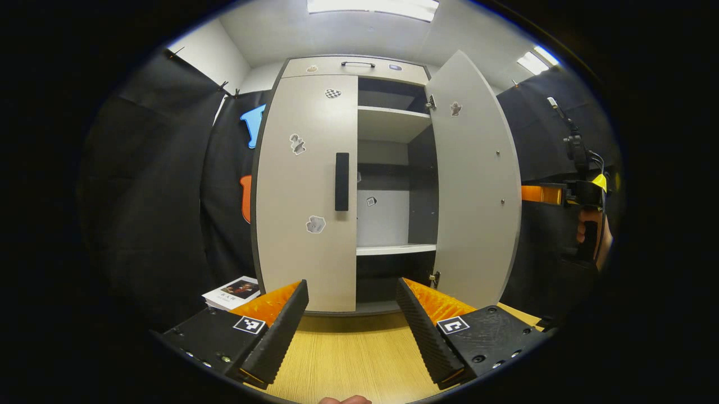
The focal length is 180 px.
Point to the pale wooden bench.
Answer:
(347, 353)

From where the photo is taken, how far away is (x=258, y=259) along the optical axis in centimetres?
37.5

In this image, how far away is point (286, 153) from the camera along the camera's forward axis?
0.385 meters

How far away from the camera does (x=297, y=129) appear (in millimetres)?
387

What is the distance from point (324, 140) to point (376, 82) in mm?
312

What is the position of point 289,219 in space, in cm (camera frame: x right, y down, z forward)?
(-15.7, 3.9, 38.7)

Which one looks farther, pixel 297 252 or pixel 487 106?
pixel 297 252

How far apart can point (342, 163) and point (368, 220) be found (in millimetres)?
399

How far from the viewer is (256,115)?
30.22 inches

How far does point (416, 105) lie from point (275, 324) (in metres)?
0.705

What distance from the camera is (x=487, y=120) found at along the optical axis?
0.766ft

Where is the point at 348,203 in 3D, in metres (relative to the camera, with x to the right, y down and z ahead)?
(-0.021, -0.003, 0.373)

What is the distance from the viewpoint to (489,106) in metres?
0.215

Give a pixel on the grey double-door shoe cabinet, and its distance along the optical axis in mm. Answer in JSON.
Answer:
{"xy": [360, 70], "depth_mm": 413}

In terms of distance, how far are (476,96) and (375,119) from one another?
0.310 meters

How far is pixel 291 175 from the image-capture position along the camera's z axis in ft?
1.270

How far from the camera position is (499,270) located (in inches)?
8.86

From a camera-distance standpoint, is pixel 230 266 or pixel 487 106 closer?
pixel 487 106
